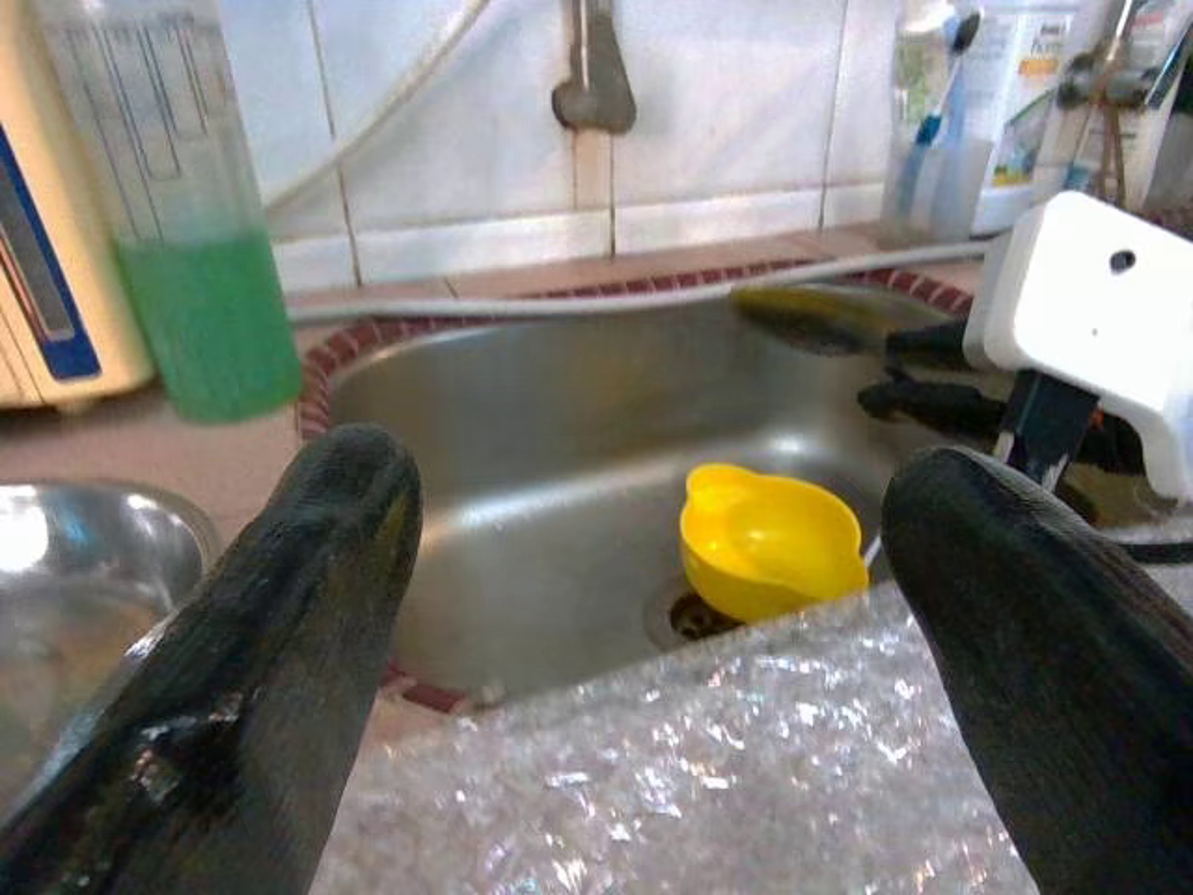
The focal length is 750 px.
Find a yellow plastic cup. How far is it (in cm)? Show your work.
Position in the image: (768, 541)
Edges: (682, 550), (860, 524)
Size in pixels = √((860 − 682)² + (550 − 524)²) = 180 px
Real size ≈ 10.9 cm
Depth = focal length × real size ÷ size in pixels = 750 × 10.9 ÷ 180 = 45.4 cm
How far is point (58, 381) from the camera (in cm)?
31.9
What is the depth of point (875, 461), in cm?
56.1
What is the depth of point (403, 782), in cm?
16.2
